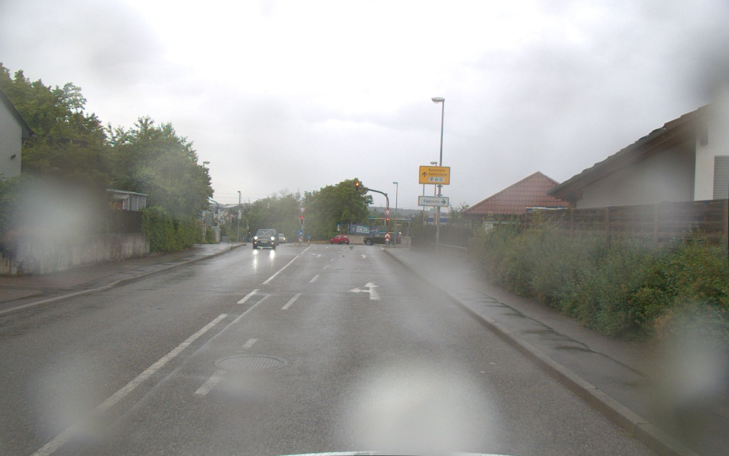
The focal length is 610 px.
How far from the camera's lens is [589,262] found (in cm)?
1093

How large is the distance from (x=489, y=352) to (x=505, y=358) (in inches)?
11.0

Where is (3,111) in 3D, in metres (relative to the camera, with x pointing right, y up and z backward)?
(-12.07, 3.55, -20.19)

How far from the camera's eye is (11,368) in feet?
20.9

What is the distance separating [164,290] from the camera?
47.2 ft

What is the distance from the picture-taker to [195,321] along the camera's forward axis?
380 inches

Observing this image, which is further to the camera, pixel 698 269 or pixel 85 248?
pixel 85 248

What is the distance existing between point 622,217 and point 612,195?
4.16 meters

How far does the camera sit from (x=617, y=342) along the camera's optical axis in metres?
7.91

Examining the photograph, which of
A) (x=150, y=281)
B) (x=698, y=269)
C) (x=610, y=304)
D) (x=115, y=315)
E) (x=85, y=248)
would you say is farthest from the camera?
(x=85, y=248)

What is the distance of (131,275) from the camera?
17267 mm

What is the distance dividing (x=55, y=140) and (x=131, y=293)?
33152mm

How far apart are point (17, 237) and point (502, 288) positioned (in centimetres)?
1184

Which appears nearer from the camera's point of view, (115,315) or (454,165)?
(115,315)

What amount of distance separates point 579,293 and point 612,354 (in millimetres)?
2741

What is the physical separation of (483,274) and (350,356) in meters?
11.6

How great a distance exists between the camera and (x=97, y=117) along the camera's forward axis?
5797 centimetres

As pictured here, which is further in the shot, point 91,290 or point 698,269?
point 91,290

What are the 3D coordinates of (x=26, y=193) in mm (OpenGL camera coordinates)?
(-8859, 742, -15782)

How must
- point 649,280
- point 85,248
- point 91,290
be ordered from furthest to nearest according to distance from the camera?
1. point 85,248
2. point 91,290
3. point 649,280

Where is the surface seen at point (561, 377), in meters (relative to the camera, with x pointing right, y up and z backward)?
(1.96, -1.49, -6.30)

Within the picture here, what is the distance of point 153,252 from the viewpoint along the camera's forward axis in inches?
1012

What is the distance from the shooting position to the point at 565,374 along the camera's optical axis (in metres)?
6.42
